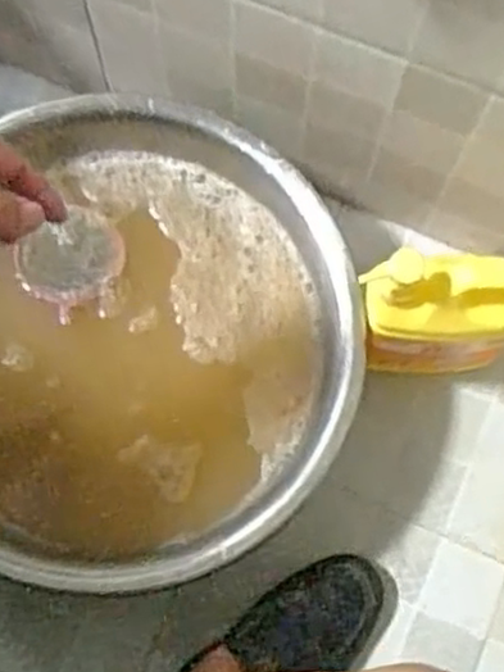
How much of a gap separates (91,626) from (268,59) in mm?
576

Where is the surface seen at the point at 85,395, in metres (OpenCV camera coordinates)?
(-0.159, 0.057, 0.839)

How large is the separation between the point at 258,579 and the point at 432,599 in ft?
0.571

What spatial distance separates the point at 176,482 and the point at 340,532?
7.64 inches

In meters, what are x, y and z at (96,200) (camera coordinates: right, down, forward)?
(-0.155, -0.135, 0.882)

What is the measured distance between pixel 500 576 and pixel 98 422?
426mm

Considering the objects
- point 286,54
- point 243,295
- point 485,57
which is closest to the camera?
point 485,57

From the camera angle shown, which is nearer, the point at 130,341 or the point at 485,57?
the point at 485,57

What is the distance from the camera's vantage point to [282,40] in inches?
29.27

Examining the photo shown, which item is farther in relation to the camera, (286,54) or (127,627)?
(127,627)

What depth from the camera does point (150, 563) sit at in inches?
29.46

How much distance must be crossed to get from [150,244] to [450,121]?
0.304 meters

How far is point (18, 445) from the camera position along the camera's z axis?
2.730 ft

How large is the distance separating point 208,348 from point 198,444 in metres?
0.094

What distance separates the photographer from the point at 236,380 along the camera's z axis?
82.3 centimetres

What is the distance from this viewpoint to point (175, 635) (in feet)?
2.916

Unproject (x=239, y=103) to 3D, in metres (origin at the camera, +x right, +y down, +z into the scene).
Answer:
(-0.013, -0.221, 0.847)

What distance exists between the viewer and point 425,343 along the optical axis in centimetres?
80.3

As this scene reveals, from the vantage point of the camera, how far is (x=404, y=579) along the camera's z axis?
883mm

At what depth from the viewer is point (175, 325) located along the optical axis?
849 mm

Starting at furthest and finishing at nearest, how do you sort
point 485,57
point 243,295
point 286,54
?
point 243,295 > point 286,54 > point 485,57

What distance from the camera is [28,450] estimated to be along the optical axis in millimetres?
829

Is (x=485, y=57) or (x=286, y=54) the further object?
(x=286, y=54)
